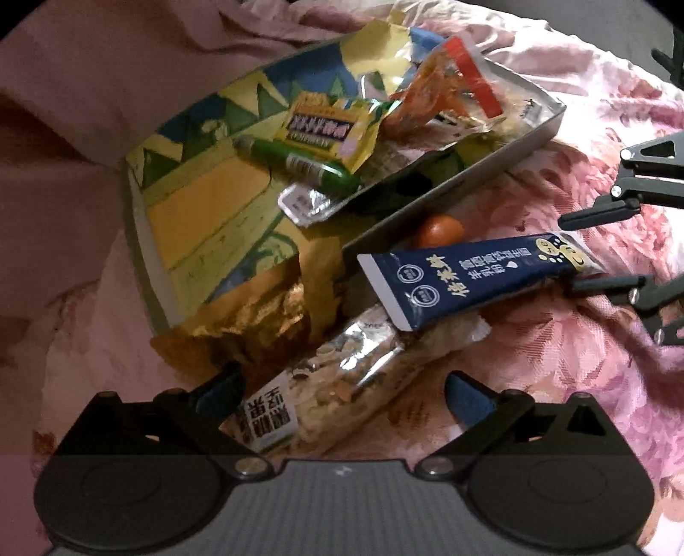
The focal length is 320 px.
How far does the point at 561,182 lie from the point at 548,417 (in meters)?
0.21

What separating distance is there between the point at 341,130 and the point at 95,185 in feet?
1.05

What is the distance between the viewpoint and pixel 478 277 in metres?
0.14

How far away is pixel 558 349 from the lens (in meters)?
0.15

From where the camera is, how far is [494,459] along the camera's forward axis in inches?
2.18

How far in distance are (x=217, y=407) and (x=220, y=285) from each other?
105 millimetres

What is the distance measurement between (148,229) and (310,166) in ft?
0.49

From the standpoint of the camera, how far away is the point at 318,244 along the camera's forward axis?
0.14m

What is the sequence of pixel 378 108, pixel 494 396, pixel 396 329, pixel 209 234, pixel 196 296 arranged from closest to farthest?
pixel 494 396, pixel 396 329, pixel 378 108, pixel 196 296, pixel 209 234

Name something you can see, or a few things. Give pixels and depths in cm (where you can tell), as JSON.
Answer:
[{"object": "small foil sachet", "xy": [306, 203], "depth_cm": 20.7}, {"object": "clear-and-silver granola bar", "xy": [342, 377]}, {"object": "crumpled gold wrapper", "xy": [244, 317], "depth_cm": 13.9}, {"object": "pink floral bedspread", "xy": [577, 342], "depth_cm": 15.0}, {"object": "green tube", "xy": [295, 165], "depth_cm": 20.4}, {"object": "orange-and-red clear pouch", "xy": [449, 90]}]

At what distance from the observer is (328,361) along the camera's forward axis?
12.9 centimetres

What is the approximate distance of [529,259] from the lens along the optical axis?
5.89 inches

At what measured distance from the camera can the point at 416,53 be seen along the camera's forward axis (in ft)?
0.91

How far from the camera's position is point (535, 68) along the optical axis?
259 millimetres

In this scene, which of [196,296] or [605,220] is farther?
[196,296]

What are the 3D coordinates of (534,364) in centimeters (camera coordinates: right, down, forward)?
(10.5, 3.8, 15.0)

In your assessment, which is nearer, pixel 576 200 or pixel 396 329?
pixel 396 329

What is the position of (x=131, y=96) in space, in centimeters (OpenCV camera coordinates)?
(-28.2, -26.3, 28.3)
